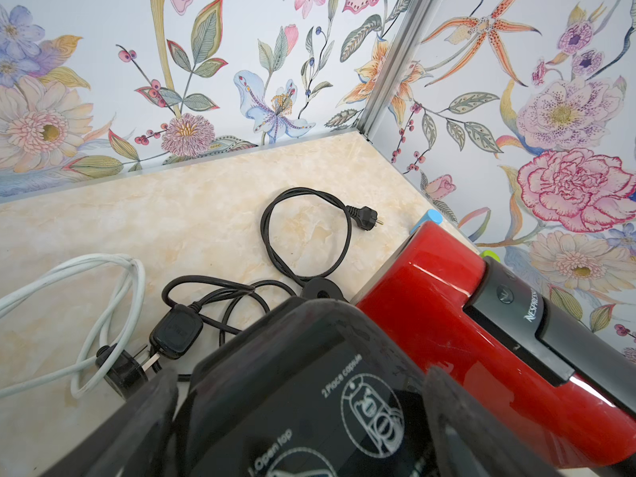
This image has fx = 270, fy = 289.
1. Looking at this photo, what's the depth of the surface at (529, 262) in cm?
56.8
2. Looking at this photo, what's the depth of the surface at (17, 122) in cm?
29.1
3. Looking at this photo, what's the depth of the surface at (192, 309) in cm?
28.6
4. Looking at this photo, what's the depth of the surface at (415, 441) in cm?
8.7
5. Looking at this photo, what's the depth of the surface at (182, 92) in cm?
38.8
